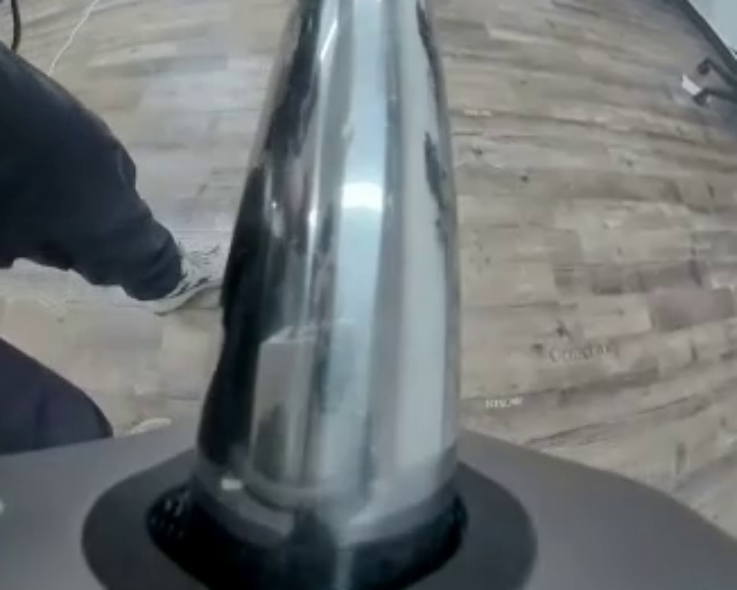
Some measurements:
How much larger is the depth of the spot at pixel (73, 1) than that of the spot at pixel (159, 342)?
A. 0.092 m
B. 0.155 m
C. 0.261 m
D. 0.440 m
C. 0.261 m
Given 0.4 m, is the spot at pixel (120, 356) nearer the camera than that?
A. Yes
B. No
B. No
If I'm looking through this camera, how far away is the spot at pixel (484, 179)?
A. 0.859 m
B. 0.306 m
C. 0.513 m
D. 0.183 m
A. 0.859 m
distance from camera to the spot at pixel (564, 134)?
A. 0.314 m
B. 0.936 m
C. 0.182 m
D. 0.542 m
B. 0.936 m
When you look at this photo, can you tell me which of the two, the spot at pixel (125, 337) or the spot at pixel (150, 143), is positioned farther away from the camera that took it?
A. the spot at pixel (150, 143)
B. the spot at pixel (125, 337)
A. the spot at pixel (150, 143)
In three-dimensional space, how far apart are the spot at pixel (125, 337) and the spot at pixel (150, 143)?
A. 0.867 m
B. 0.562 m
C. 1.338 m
B. 0.562 m
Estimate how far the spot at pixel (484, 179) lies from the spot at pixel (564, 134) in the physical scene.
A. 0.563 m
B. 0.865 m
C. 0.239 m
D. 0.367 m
D. 0.367 m
